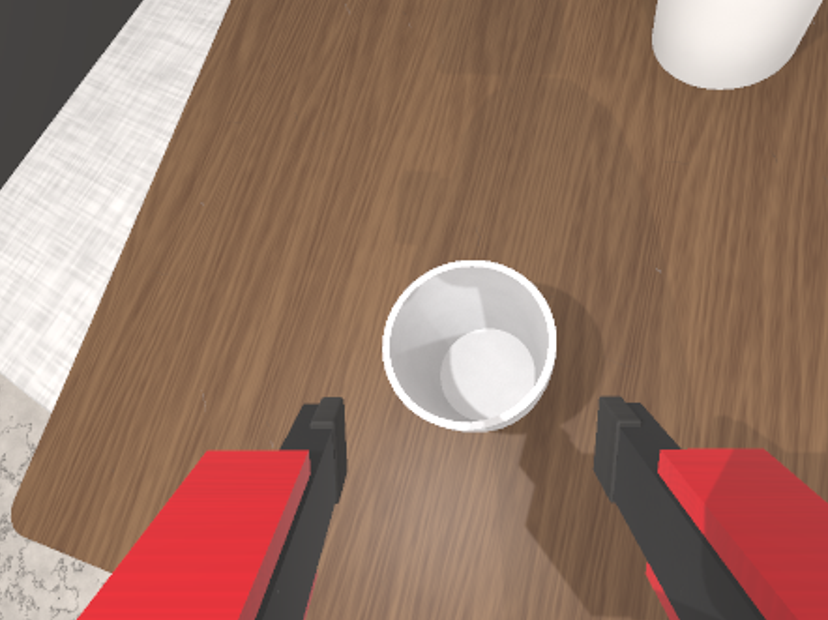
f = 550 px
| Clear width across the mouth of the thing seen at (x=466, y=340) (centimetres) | 6.8 |
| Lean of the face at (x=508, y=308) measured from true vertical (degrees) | 8 |
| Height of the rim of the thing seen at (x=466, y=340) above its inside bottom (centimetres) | 6.8 |
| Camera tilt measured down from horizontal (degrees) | 66 |
